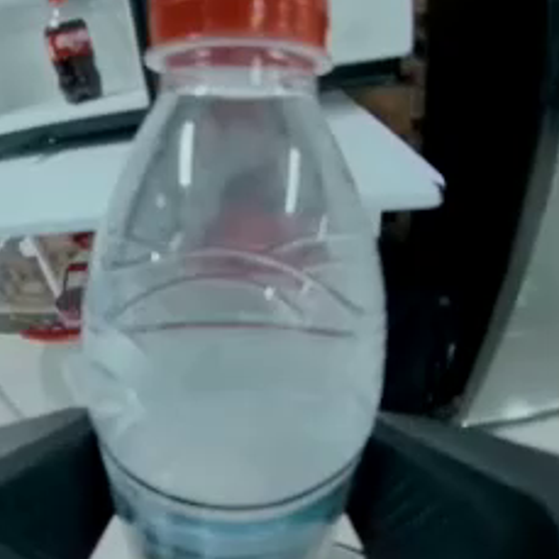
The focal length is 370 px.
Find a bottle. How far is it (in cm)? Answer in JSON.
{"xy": [233, 301], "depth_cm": 5.6}
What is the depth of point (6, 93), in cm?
62.1
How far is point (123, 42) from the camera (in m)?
0.595
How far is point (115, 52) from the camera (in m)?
0.605
